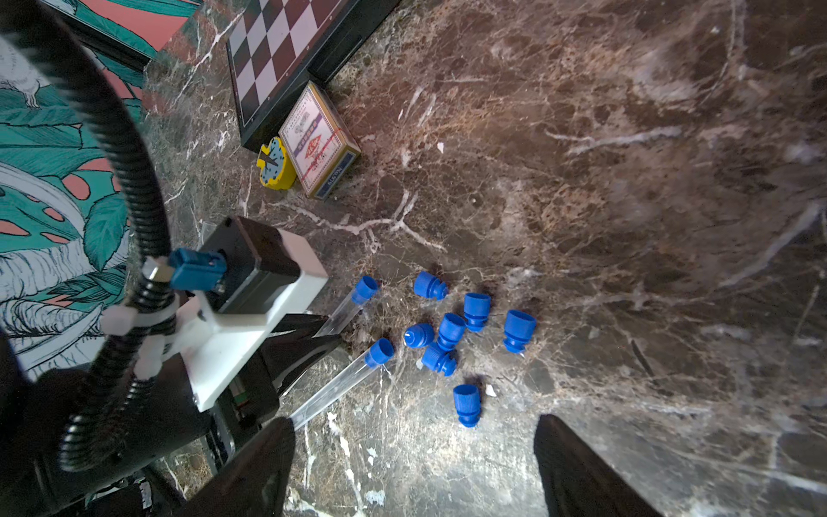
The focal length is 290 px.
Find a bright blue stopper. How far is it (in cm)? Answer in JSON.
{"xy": [478, 302], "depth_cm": 17.3}
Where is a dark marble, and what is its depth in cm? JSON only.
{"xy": [590, 166], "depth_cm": 15.8}
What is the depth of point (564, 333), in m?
0.16
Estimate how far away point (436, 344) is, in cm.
19.2
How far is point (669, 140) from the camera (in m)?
0.14
